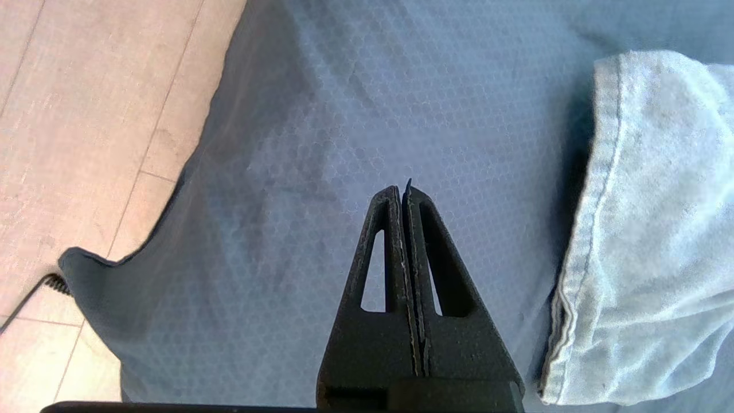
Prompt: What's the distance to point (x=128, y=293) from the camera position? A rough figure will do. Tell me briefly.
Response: Estimated at 0.27 metres.

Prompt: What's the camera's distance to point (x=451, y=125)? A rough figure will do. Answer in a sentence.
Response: That's 0.24 metres.

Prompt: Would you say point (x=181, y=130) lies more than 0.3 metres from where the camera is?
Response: yes

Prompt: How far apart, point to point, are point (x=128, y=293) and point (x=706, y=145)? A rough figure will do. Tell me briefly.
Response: Close to 0.44 metres.

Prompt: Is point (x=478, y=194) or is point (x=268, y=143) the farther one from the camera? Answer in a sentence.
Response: The more distant is point (x=478, y=194).

